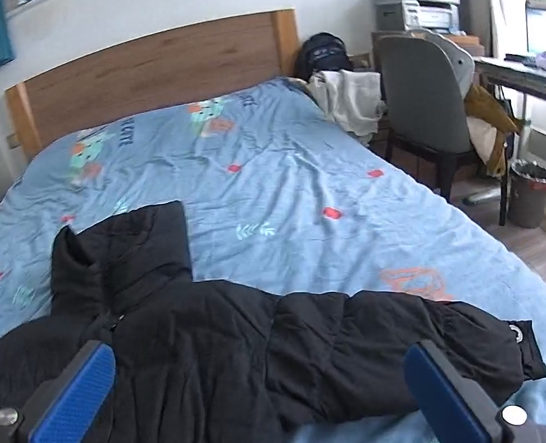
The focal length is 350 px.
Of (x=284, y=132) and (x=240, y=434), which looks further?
(x=284, y=132)

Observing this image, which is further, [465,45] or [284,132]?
[465,45]

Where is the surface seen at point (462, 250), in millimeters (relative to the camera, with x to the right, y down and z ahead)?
(354, 49, 579)

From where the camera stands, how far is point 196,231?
761 mm

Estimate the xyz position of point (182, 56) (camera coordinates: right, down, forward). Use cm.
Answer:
(-44.3, -83.5, 156.4)

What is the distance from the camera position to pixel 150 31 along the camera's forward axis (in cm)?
150.6

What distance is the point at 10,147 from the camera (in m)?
1.598

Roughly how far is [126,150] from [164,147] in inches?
7.08

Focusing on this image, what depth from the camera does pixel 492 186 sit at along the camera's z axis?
171.4cm

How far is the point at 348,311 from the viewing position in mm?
441

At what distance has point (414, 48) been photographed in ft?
3.551

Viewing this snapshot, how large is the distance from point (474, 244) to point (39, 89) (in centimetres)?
200.4

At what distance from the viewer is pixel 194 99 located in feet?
5.478

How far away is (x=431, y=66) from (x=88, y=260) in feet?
3.985

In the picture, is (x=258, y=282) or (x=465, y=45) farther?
(x=465, y=45)

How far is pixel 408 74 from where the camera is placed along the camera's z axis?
46.69 inches

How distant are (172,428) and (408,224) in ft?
1.875
